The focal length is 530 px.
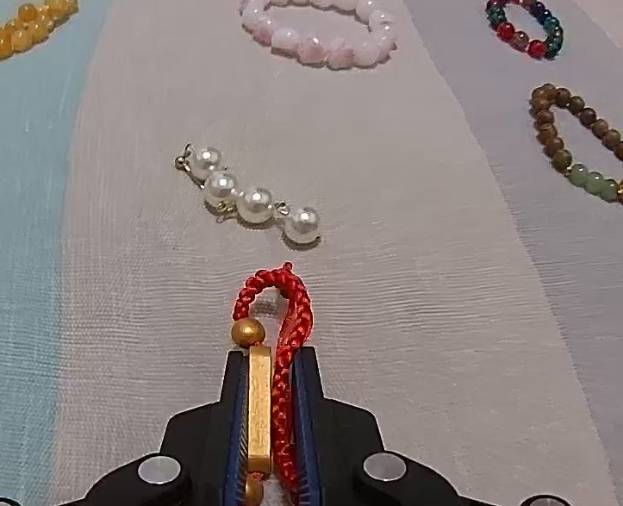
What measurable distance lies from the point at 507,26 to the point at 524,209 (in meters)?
0.131

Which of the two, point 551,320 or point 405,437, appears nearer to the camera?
point 405,437

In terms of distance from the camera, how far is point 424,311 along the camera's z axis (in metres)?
0.150

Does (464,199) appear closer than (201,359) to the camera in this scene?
No

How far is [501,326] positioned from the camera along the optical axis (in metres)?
0.150

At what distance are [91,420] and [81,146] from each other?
9.7cm

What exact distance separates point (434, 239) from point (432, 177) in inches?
1.08

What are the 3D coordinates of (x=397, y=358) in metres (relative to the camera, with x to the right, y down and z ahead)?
(0.023, 0.028, 0.140)

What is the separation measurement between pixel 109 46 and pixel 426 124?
138 millimetres

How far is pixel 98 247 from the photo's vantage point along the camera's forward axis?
14.7 centimetres

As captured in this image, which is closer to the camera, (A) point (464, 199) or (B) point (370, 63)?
(A) point (464, 199)

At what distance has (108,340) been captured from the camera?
13.1cm

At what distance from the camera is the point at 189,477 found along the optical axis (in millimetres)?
75

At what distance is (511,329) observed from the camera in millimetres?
150

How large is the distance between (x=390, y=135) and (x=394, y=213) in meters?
0.038

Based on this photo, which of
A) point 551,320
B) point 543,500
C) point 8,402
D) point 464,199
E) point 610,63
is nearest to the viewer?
point 543,500

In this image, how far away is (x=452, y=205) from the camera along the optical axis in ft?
0.574

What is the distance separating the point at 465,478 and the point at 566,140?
0.505 ft

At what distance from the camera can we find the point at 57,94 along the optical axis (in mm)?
184

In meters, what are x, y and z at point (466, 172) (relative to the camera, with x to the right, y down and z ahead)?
(0.057, -0.029, 0.186)

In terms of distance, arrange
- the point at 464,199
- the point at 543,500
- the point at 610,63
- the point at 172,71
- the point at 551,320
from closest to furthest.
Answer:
the point at 543,500 < the point at 551,320 < the point at 464,199 < the point at 172,71 < the point at 610,63

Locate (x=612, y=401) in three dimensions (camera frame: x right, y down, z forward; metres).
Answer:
(0.093, 0.045, 0.139)

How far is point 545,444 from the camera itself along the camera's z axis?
13.0cm
